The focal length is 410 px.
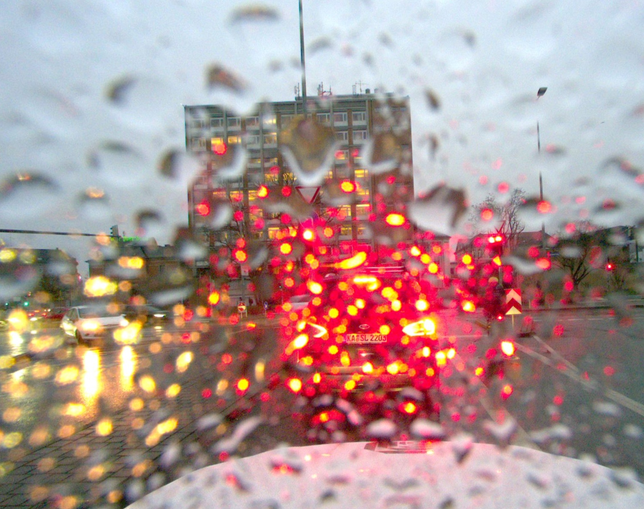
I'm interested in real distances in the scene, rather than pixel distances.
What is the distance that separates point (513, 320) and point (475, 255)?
347 cm

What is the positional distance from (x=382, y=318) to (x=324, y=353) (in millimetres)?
778

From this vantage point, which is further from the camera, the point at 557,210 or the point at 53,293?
the point at 53,293

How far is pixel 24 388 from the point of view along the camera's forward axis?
8.18 m

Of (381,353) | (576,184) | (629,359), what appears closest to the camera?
(381,353)

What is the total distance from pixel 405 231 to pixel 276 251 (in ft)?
219

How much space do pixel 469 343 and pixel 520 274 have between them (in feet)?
14.1

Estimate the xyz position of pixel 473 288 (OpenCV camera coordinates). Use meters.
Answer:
(4.68, 1.00, 12.09)

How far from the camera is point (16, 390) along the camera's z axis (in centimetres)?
797

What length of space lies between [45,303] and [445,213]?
7025 centimetres

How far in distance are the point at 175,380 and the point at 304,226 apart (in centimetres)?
661

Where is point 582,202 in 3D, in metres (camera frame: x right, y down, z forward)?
(7.36, -1.48, 10.70)

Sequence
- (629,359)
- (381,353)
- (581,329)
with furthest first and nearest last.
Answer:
(581,329) → (629,359) → (381,353)

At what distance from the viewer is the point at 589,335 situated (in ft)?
34.3

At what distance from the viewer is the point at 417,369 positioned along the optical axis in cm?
464

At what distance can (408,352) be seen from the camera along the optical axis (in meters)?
4.65

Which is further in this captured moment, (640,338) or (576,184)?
(576,184)

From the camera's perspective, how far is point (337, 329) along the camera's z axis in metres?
4.82

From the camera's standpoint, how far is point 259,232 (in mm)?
13050

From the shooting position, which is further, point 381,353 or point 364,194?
point 364,194

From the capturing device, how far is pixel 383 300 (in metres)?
4.81

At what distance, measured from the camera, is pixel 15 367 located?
38.2ft

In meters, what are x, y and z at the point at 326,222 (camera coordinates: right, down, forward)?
(0.26, -0.96, 13.10)
